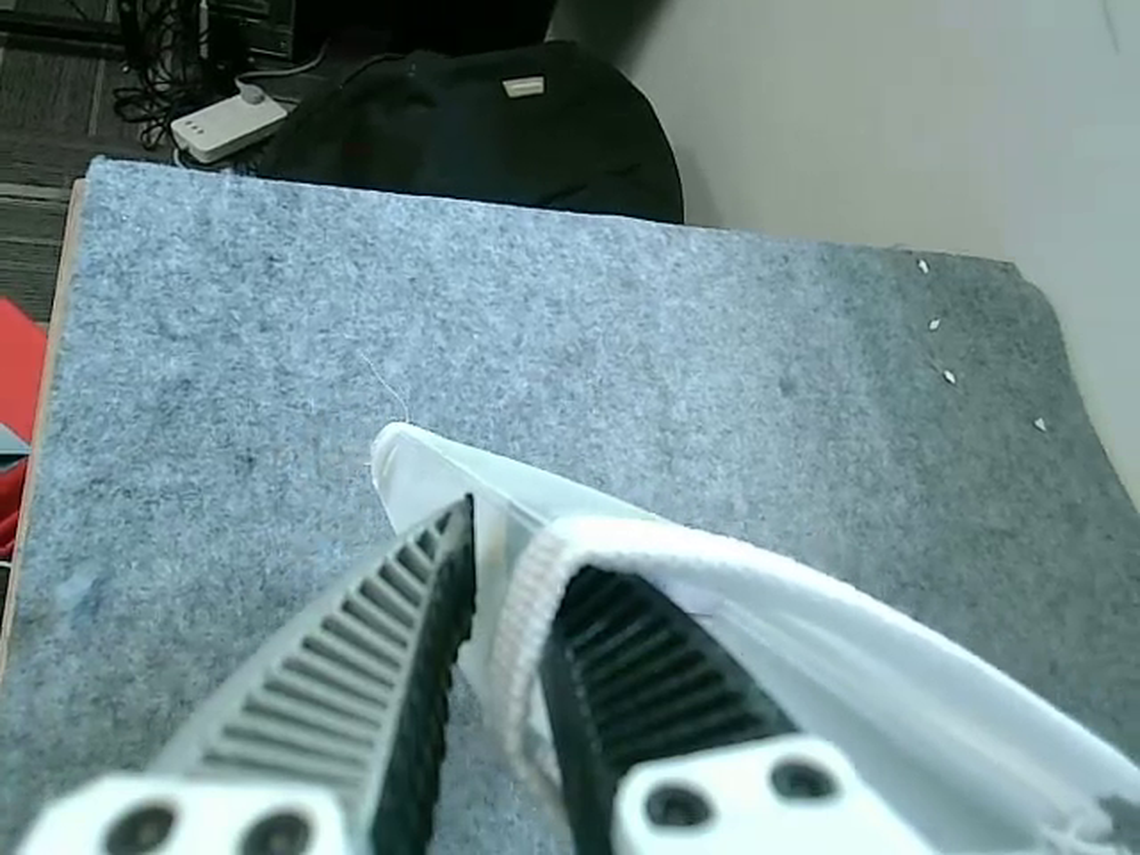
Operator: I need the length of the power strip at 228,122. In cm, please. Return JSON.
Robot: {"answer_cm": 20.2}
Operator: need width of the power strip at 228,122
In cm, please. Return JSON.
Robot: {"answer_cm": 9.3}
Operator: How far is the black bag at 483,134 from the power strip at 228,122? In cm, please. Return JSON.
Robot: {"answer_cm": 80.3}
